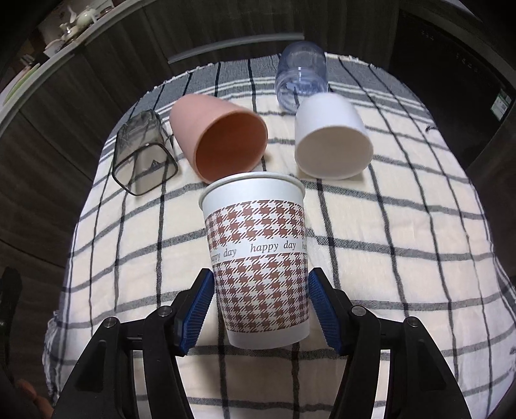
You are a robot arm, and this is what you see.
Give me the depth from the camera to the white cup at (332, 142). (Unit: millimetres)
137 mm.
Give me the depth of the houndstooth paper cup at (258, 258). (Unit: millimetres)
96 mm.
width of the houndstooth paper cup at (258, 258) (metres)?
I'd put it at 0.054 m.
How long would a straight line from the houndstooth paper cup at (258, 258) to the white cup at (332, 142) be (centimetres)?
I'd say 10.5 cm.
